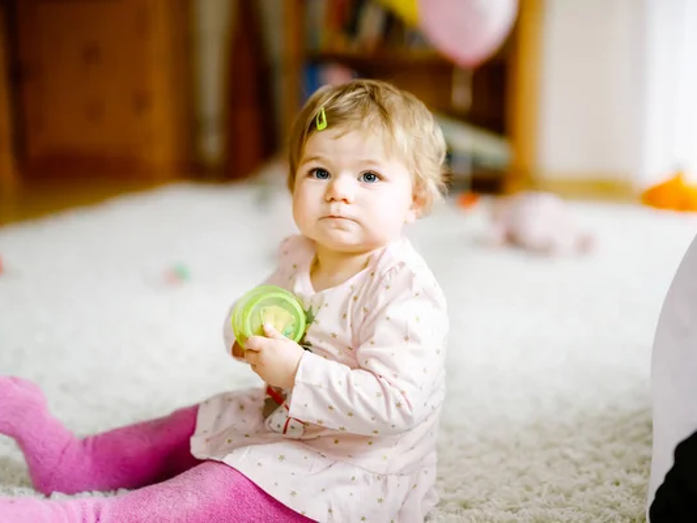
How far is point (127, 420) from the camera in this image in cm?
98

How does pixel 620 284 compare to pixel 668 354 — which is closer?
pixel 668 354

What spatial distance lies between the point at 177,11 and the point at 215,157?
0.71 meters

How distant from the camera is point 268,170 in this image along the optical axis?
10.3 feet

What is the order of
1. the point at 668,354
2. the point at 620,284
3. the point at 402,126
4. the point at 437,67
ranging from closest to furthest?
the point at 668,354 → the point at 402,126 → the point at 620,284 → the point at 437,67

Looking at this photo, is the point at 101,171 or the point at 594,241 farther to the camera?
the point at 101,171

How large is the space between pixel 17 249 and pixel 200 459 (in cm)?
143

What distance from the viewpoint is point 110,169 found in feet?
11.7

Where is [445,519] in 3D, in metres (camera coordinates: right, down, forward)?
(0.10, 0.26, 0.76)

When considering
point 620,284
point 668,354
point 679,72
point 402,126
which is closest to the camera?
point 668,354

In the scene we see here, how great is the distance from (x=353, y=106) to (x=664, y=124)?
253 centimetres

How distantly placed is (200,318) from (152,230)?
3.06 ft

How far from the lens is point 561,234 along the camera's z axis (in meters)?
2.04

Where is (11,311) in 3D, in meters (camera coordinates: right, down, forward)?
(-0.64, 0.10, 1.44)

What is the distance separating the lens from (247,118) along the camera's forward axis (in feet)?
11.3

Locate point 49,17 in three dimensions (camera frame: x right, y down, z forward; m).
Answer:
(-1.35, -1.10, 3.45)

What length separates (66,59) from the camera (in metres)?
3.48

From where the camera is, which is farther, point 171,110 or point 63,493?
point 171,110

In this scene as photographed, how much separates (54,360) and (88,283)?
0.52 m

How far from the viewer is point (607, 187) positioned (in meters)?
3.20

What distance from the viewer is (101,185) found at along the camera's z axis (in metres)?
3.31

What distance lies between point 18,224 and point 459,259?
1361 mm

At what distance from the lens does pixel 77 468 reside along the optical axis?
2.58 feet
